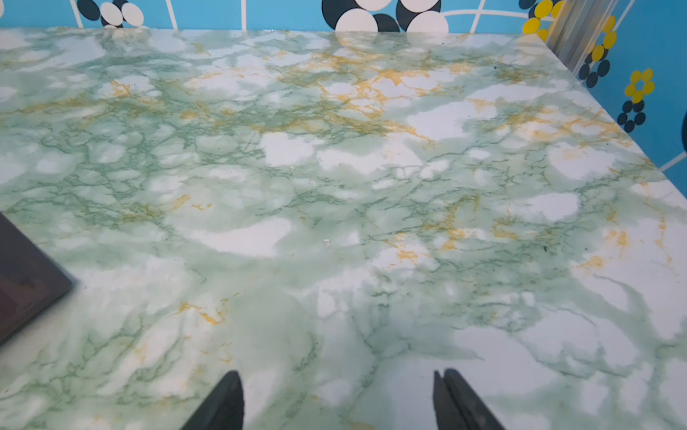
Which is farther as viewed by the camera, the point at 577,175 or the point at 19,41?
the point at 19,41

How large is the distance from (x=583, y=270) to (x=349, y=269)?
0.480 ft

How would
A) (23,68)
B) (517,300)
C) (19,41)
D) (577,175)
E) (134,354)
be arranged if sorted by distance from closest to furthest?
1. (134,354)
2. (517,300)
3. (577,175)
4. (23,68)
5. (19,41)

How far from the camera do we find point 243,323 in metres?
0.183

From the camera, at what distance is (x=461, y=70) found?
0.360 metres

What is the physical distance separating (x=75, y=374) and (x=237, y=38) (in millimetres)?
360

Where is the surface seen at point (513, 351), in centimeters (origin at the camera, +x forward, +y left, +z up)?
(17.9, -9.0, -6.7)

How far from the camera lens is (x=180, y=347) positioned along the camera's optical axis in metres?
0.174

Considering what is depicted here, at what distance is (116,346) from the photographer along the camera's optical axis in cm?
17.4

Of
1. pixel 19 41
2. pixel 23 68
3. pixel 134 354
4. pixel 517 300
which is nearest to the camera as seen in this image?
pixel 134 354

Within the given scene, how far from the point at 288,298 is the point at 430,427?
9.2cm

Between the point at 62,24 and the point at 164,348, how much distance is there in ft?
1.464

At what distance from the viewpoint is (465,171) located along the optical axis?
0.853ft

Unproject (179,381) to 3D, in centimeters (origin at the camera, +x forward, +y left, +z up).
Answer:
(16.5, 8.1, -7.6)

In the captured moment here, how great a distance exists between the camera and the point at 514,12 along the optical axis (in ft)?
1.330

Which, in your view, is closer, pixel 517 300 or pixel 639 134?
pixel 517 300

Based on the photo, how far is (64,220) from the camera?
0.725 feet

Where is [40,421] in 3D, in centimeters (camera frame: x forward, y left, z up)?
(15.3, 13.9, -8.8)

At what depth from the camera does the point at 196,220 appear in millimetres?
224

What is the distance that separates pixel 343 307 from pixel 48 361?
6.03 inches

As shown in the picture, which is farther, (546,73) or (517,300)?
(546,73)

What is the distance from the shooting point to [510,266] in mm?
211

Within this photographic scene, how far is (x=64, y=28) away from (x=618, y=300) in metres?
0.606
